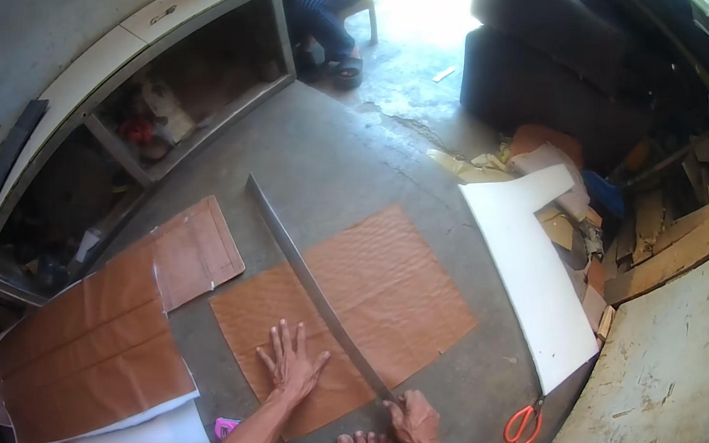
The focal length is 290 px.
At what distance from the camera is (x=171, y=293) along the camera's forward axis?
593mm

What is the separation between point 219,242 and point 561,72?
107.9 centimetres

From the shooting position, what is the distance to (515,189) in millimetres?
754

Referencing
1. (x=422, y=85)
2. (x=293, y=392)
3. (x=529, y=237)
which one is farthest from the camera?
(x=422, y=85)

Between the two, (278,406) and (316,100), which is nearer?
(278,406)

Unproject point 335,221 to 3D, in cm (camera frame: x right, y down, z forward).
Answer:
(-4.6, -0.1, 70.7)

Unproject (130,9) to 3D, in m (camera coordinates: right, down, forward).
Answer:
(-0.716, -0.684, 0.540)

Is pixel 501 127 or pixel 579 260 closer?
pixel 579 260

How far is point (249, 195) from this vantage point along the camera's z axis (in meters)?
0.727

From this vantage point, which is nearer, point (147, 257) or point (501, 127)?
point (147, 257)

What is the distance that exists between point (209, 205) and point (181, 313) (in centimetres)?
29.2

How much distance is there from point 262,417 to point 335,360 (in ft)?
0.743

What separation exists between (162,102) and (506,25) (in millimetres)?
1059

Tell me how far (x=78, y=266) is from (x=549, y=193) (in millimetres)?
1444

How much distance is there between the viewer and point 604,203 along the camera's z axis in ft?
2.449

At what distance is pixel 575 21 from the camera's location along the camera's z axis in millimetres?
455

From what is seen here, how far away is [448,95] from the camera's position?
3.644 ft

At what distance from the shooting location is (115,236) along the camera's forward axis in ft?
2.150

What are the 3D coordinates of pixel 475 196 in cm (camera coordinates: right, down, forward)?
(32.1, -6.4, 72.9)

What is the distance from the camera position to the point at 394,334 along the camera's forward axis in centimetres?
59.1

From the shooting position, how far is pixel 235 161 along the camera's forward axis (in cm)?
77.1

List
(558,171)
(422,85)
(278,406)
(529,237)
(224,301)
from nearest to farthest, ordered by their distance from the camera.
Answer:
(278,406)
(224,301)
(529,237)
(558,171)
(422,85)

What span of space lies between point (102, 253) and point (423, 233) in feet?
2.978
